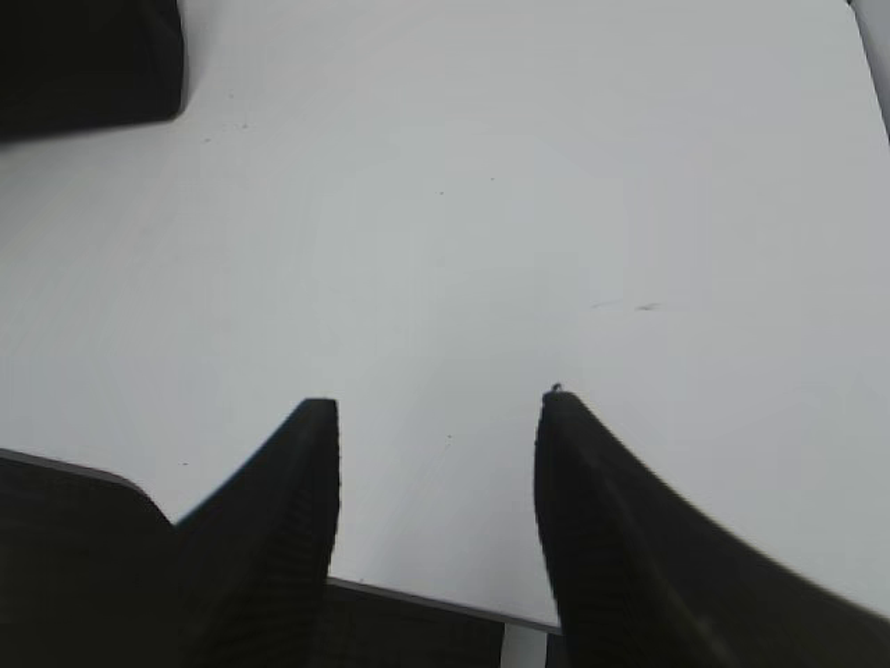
Prompt: Does the end effector need a leftward or rightward shift to align with the bag at (x=82, y=63)? Reply in plain English.
Response: I'm going with left.

Prompt: Advance the TCP 700 mm along its approach direction: would it remain short of the bag at (x=82, y=63)?
Response: No.

Prompt: For the hand to aim right at the bag at (x=82, y=63), up or down according to its camera? Reply in plain English.
Response: That's a move up.

